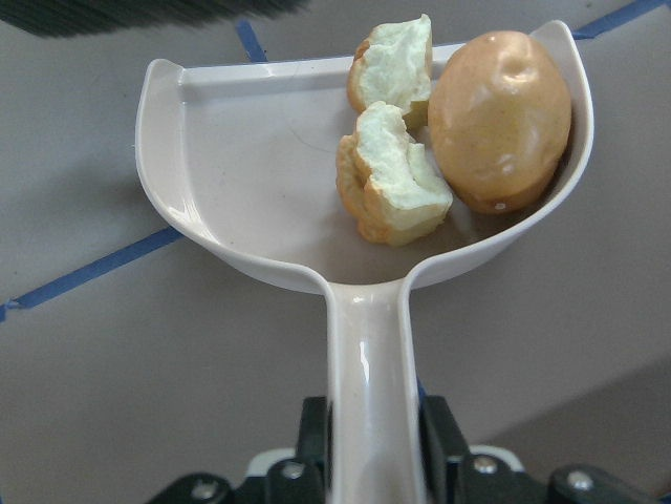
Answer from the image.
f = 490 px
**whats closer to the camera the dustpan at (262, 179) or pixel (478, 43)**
Pixel (478, 43).

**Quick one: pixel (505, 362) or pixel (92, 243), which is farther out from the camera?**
Pixel (92, 243).

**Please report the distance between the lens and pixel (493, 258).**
26.9 cm.

